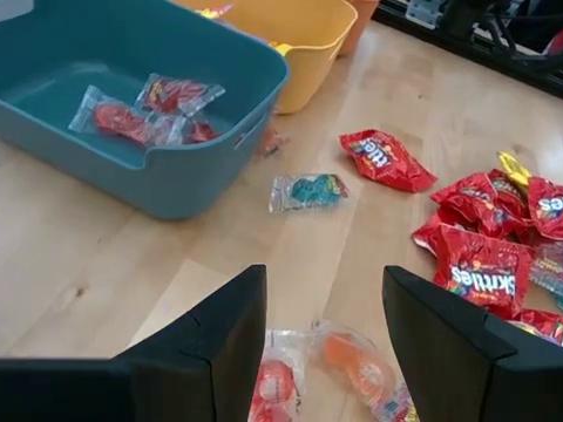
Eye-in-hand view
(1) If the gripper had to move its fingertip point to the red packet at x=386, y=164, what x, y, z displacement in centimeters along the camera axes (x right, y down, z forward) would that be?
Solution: 6.9, -6.4, 22.9
